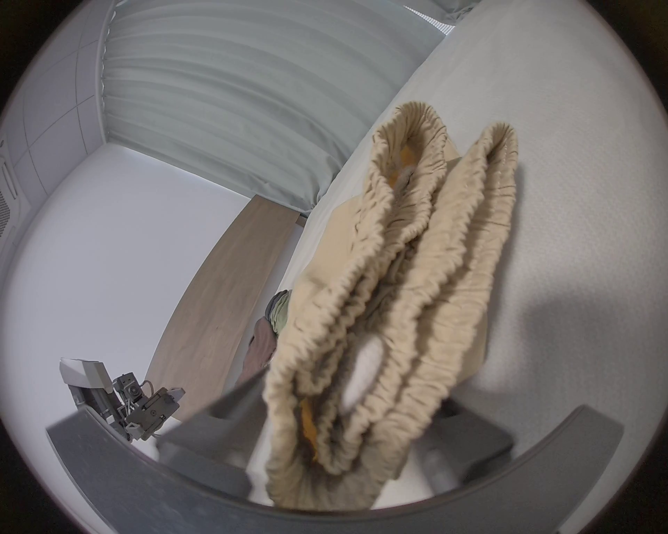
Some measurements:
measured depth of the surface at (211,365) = 70.2 cm
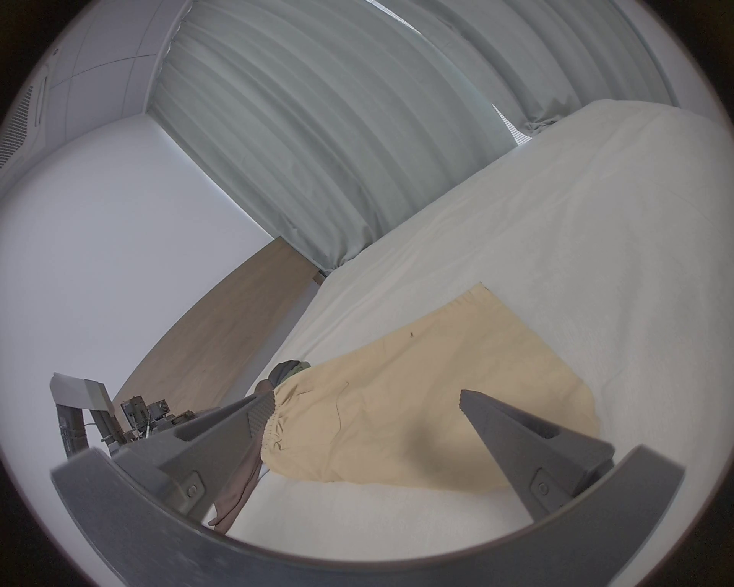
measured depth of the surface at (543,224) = 25.7 cm
